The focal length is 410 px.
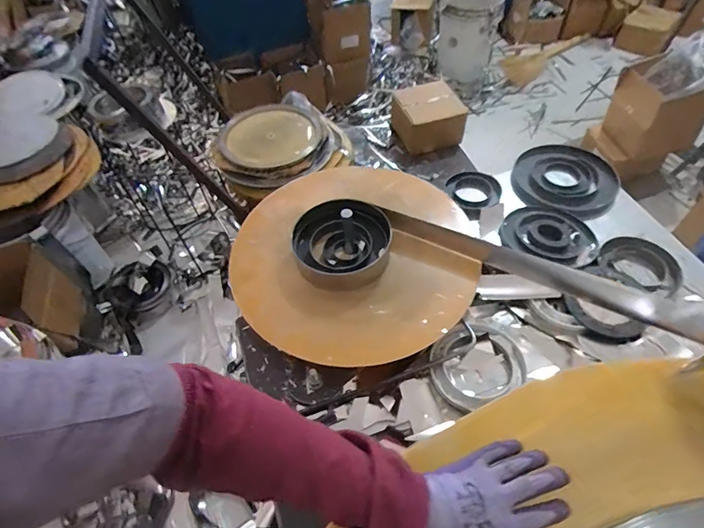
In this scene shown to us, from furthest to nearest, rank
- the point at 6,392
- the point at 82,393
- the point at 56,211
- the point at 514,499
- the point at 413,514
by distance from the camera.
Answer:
1. the point at 56,211
2. the point at 514,499
3. the point at 413,514
4. the point at 82,393
5. the point at 6,392

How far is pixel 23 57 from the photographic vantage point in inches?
78.49

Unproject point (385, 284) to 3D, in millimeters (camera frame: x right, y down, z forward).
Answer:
(50, 31, 624)

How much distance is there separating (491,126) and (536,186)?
4.618ft

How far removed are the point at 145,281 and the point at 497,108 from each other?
1.88 meters

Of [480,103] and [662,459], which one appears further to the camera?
[480,103]

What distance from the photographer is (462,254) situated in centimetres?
65.4

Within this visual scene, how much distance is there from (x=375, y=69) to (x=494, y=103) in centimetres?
73.0

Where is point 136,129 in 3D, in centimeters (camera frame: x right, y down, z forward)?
(-82.7, -51.4, 157.6)

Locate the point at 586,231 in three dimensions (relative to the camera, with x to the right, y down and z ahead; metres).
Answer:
(0.404, -0.056, 0.709)

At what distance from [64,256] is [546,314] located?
1.54 meters

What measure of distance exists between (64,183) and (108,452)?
1396 millimetres

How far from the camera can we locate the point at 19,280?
134.8 centimetres

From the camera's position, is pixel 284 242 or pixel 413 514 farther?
pixel 284 242

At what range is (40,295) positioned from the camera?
4.552 ft

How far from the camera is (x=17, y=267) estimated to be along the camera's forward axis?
52.29 inches

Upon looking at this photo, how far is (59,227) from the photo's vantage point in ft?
4.49

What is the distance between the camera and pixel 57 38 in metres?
2.17

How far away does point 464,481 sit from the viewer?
15.47 inches

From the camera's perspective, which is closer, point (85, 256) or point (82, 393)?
point (82, 393)

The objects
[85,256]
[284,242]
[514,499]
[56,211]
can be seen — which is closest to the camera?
[514,499]

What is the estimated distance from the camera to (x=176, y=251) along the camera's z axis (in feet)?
5.66

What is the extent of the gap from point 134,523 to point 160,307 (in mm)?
700
